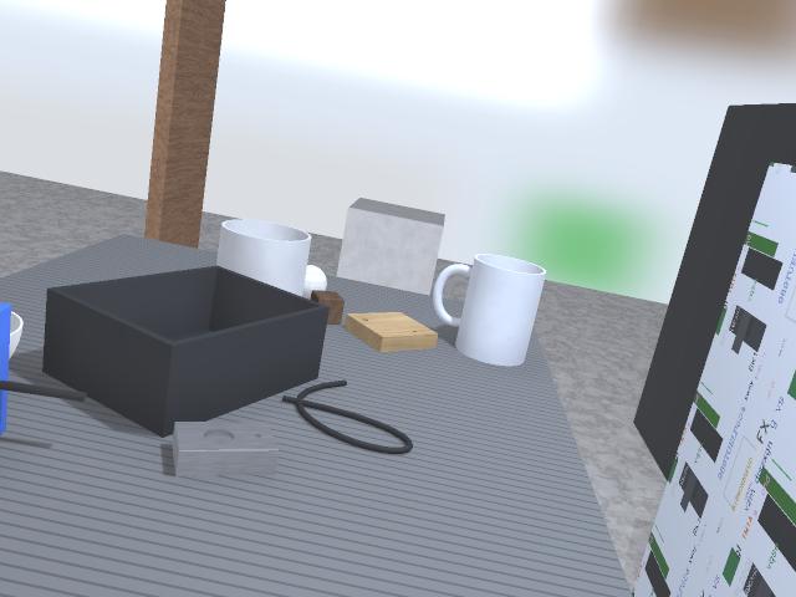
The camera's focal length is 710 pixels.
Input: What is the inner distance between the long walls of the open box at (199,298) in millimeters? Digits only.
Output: 120
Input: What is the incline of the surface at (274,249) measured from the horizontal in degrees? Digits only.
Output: 90
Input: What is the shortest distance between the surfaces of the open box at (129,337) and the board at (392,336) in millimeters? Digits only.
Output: 108
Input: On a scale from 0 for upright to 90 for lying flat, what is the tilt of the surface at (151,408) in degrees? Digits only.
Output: 0
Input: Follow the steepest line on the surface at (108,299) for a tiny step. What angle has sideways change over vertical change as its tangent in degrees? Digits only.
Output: 0
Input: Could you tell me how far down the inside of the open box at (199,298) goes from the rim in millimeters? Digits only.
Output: 61
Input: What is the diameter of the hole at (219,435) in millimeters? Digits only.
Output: 19
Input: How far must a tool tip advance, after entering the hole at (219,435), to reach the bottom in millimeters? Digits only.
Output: 3
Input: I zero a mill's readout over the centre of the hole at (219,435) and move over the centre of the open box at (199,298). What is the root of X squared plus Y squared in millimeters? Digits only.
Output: 135
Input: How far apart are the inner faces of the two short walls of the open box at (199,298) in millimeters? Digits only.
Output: 160
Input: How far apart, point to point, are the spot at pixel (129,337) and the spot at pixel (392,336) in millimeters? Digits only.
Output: 298
